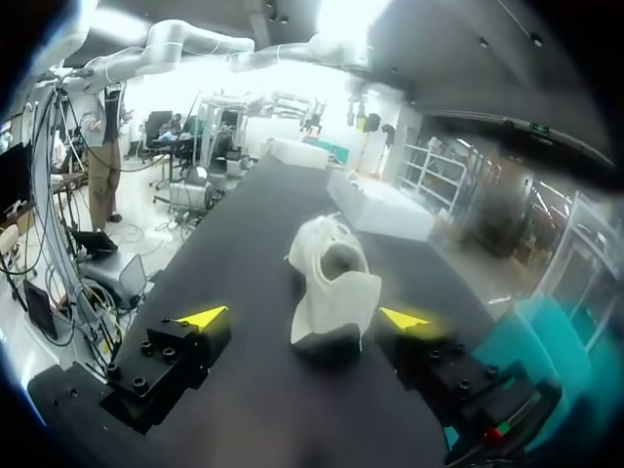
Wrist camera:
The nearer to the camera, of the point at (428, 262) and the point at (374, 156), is the point at (428, 262).
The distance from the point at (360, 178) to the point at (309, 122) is 1.3 metres.
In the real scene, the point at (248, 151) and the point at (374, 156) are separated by 3.0 metres, point to point.
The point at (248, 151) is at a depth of 4.0 metres.
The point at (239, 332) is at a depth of 0.2 metres.
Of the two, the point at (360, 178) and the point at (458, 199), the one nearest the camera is the point at (360, 178).
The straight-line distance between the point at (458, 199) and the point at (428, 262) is 3.2 metres.
